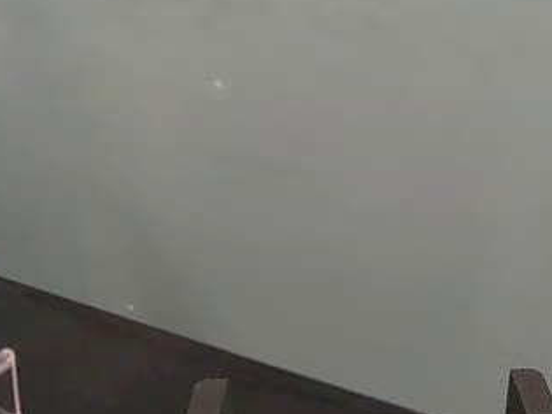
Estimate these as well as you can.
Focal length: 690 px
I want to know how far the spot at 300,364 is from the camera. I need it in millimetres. 945 millimetres
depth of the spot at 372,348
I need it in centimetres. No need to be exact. 88 centimetres
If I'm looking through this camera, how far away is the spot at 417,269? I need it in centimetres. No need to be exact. 80 centimetres
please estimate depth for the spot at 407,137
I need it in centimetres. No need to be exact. 74 centimetres
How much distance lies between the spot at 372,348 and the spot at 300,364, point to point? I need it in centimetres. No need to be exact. 11 centimetres
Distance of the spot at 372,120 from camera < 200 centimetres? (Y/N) Y
